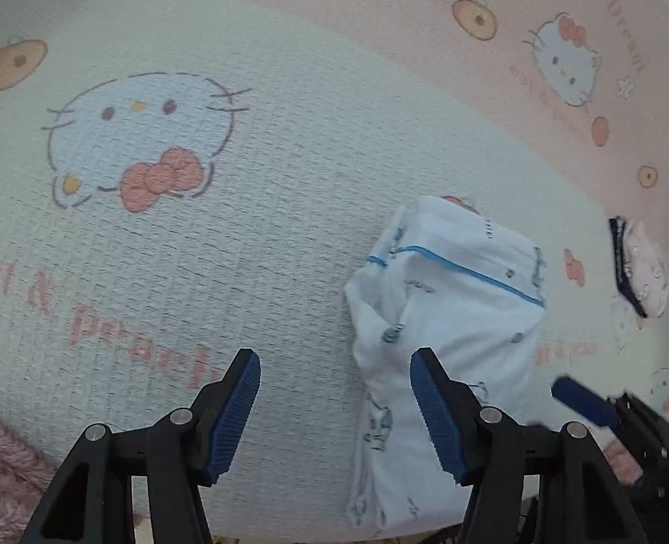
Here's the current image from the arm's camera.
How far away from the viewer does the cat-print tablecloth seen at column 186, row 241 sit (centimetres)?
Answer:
15.2 centimetres.
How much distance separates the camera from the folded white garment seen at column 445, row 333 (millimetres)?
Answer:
152 millimetres.
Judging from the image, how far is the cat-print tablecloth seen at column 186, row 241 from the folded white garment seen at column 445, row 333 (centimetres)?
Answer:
14.5 centimetres.
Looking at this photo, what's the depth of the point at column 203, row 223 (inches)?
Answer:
6.2 inches.
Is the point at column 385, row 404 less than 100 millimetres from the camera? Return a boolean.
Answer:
False
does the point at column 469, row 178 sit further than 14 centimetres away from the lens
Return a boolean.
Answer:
True
